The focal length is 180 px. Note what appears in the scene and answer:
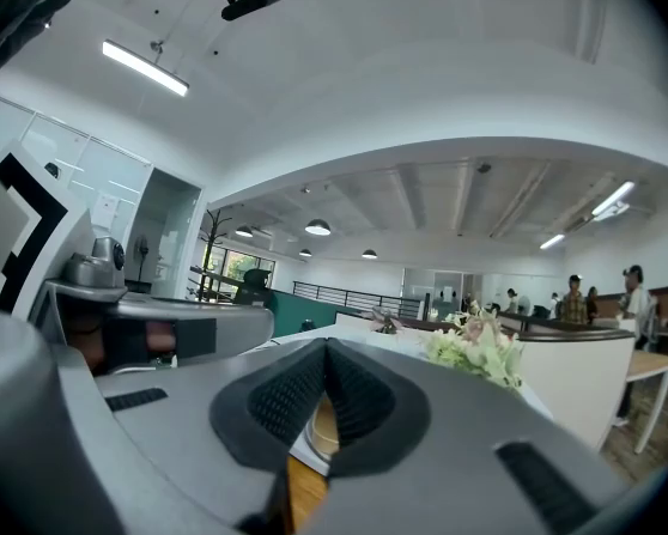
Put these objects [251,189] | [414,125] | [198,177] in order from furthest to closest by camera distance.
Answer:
[198,177] > [251,189] > [414,125]

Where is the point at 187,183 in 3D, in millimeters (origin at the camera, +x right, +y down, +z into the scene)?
(-2387, -1333, 2263)

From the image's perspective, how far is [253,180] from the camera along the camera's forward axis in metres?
1.941

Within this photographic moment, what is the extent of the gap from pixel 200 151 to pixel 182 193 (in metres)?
0.848

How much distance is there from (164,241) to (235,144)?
2.250m

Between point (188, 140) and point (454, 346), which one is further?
point (188, 140)

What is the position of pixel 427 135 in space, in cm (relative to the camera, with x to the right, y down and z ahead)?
(63.3, -85.8, 95.4)

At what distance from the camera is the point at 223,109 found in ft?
6.570

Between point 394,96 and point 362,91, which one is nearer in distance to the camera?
point 394,96

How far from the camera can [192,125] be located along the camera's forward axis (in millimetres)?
2037

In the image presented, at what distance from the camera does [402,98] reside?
110.5cm

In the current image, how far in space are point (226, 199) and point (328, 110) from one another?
185.3 centimetres

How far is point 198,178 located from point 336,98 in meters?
2.479

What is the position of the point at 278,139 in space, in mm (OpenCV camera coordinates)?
(-691, -1599, 1898)

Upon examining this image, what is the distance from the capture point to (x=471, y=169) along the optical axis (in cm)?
248.3

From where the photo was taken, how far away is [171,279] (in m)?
2.351

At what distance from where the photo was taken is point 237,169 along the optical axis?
91.06 inches

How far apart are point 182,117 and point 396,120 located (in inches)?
134.79

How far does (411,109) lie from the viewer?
3.445ft

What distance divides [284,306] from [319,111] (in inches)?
81.49

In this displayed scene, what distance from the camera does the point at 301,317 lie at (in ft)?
3.975

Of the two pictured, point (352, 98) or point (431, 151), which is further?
point (352, 98)

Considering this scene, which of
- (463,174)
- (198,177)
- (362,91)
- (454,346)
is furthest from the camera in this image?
(463,174)
